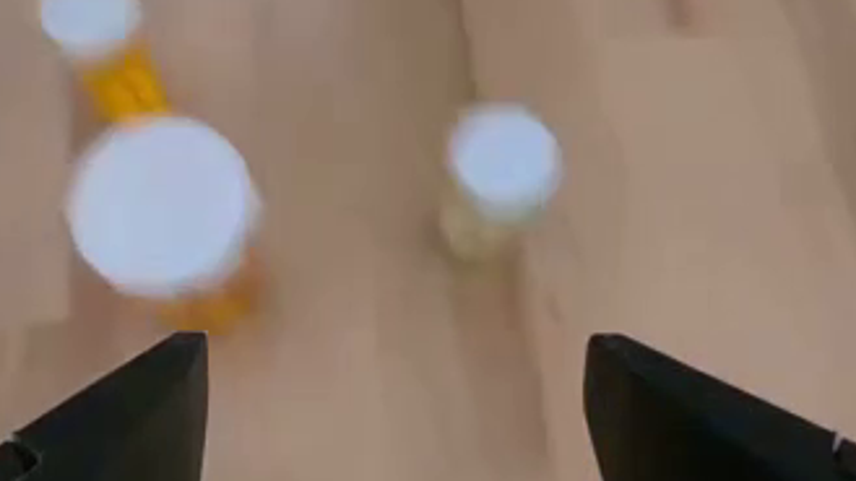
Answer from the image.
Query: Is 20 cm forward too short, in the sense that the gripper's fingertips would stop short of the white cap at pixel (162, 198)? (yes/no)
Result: no
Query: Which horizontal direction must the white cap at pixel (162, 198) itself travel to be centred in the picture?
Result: right
